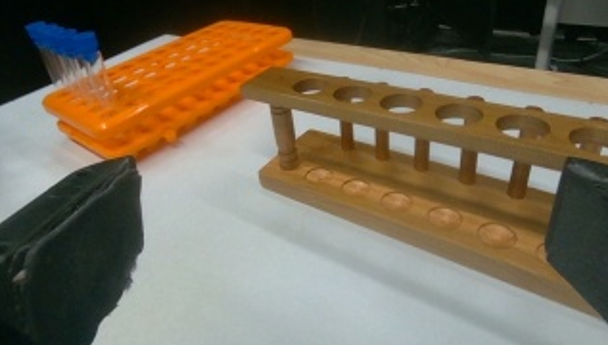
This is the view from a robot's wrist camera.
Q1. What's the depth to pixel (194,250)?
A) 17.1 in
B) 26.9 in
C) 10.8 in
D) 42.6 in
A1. C)

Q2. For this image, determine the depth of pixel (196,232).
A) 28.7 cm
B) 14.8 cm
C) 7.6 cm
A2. A)

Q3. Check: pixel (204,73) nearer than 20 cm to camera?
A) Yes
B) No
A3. B)

